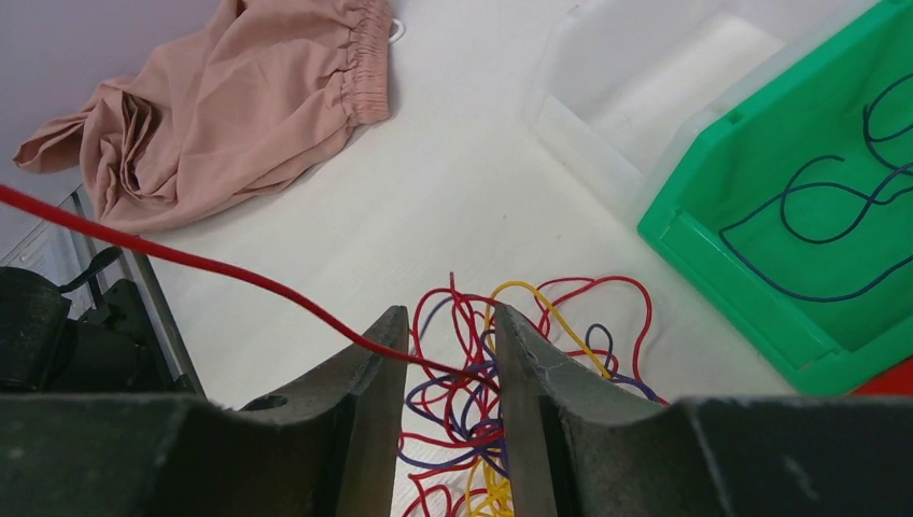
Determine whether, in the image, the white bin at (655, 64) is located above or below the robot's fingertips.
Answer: The white bin at (655, 64) appears above the robot's fingertips in the image.
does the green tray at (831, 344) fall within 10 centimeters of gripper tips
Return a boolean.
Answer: false
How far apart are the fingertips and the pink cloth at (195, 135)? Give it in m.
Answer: approx 0.409 meters
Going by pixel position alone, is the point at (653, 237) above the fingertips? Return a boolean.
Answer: True.
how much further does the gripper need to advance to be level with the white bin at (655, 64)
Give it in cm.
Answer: 24.4 centimeters in the pointing direction.
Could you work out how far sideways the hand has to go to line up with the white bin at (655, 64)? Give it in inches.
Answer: Best guess: 5.8 inches right.
